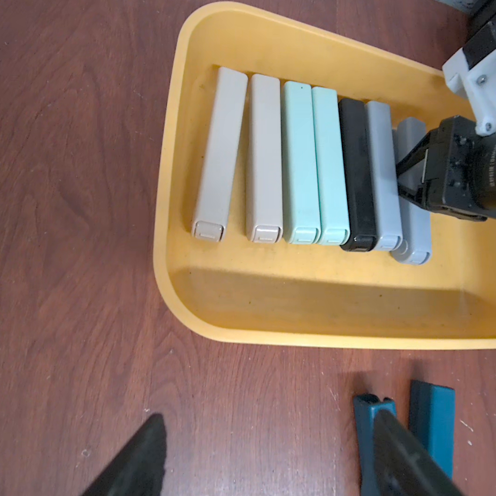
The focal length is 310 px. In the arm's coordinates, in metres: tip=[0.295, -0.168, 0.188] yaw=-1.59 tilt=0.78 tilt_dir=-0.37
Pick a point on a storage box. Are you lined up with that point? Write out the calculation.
Storage box: pixel (247, 292)
Where the gripper would land if lowered straight down: (206, 360)
Error right in the picture ≈ 0.032 m
Error up in the picture ≈ 0.053 m
Picture right, in the arm's axes = (cos(yaw), sin(yaw)) = (cos(-1.59), sin(-1.59)) = (-0.019, -1.000)
Picture up, in the arm's axes = (-sin(yaw), cos(yaw)) = (1.000, -0.019)
Move = error right × picture right + error up × picture up = 0.032 × (-0.019, -1.000) + 0.053 × (1.000, -0.019) = (0.052, -0.033) m
New position = tip + move = (0.295, -0.168) + (0.052, -0.033) = (0.347, -0.201) m
Length of the move = √(0.052² + (-0.033)²) = 0.062 m
Lined up (within 0.02 m)? 0.062 ≥ 0.02, so no
